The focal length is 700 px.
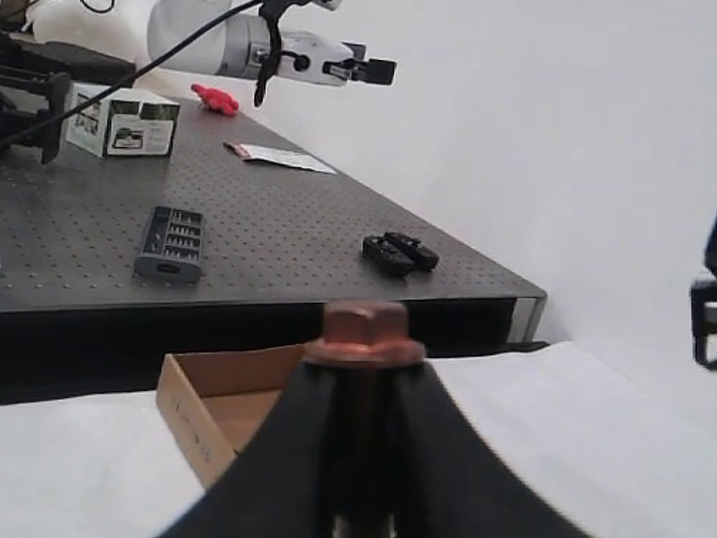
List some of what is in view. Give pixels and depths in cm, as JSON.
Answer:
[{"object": "bolt", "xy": [366, 331], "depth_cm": 10.9}]

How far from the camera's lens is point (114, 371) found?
671 millimetres

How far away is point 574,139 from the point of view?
98.9 centimetres

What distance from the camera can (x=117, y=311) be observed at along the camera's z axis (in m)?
0.651

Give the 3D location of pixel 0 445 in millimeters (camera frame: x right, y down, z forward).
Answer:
(-262, 129, 531)

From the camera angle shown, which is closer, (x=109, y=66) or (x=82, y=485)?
(x=82, y=485)

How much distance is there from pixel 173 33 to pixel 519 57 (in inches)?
21.79

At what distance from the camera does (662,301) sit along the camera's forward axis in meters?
0.895

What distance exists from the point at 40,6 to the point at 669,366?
1799 millimetres

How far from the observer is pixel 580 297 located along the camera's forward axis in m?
0.992

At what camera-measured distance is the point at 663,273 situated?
0.891 metres

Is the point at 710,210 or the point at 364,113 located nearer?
the point at 710,210

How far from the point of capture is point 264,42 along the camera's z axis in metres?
0.788

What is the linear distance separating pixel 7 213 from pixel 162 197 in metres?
0.226

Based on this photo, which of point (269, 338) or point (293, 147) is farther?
point (293, 147)

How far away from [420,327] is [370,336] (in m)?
0.797

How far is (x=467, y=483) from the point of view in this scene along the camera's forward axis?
0.081 meters

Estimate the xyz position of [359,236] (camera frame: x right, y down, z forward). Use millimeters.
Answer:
(1, -49, 1051)
